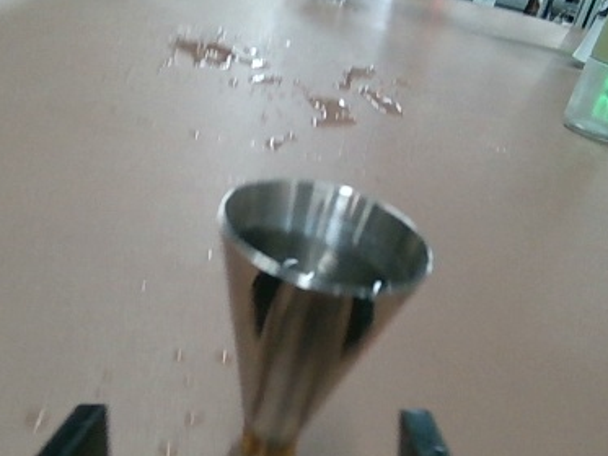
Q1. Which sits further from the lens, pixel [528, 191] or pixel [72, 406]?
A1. Pixel [528, 191].

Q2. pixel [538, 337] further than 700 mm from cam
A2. Nope.

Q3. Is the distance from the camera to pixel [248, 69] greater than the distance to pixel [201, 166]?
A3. Yep.

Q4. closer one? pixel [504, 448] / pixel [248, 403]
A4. Pixel [248, 403].

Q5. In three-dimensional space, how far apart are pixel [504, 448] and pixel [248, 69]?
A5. ~503 mm.

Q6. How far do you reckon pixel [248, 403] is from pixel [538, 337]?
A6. ~233 mm.

